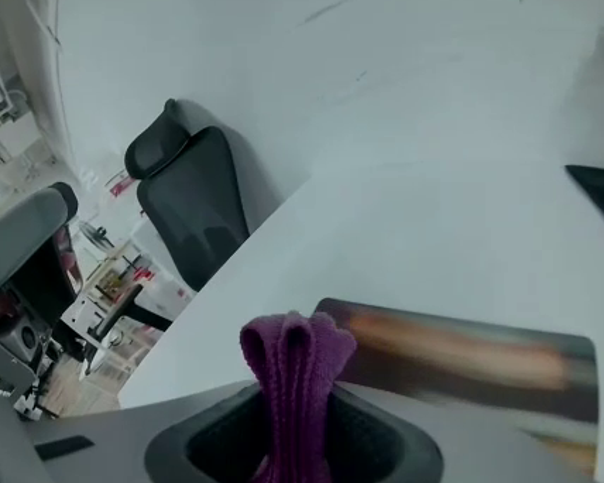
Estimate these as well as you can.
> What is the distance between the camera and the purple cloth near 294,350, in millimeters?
88 mm
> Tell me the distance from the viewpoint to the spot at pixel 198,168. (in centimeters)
62.7 cm
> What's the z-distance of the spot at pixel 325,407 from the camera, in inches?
3.0 in
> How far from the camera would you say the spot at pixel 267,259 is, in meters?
0.326 m
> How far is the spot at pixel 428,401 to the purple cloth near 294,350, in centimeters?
10.2 cm
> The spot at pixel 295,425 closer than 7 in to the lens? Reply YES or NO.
YES
